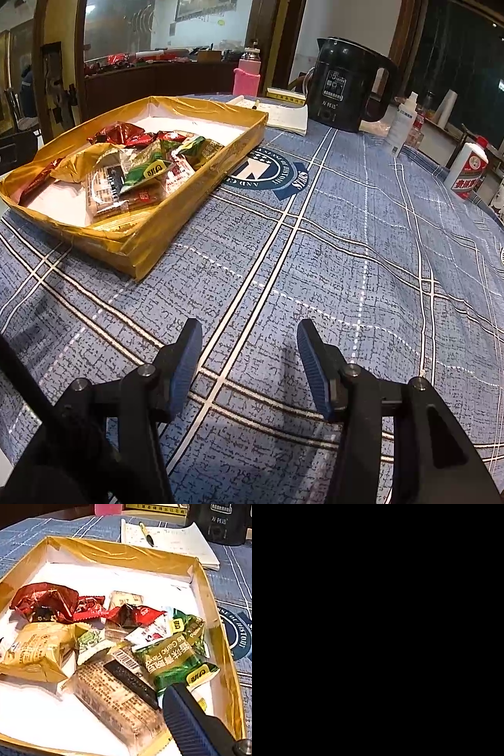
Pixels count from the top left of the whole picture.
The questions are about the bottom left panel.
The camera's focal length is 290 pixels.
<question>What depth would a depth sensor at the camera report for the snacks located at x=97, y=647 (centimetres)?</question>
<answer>Approximately 23.1 cm.</answer>
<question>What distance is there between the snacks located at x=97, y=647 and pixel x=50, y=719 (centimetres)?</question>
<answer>I get 6.8 cm.</answer>
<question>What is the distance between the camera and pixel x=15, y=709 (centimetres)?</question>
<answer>Maybe 20.6 cm.</answer>
